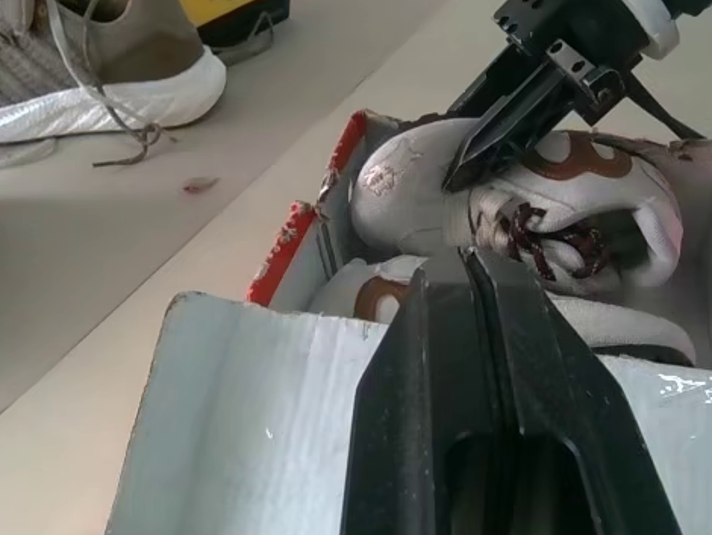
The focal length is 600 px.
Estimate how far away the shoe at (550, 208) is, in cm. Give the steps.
Actual size ≈ 14.3 cm
Edges: (357, 176), (680, 230)
Size in the image = √((680 − 357)² + (230 − 176)²) = 327 px
Distance from the camera = focal length × actual size / size in the image = 600 × 14.3 / 327 = 26.2 cm
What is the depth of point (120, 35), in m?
0.391
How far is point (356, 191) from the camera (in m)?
0.273
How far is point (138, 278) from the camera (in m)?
0.315
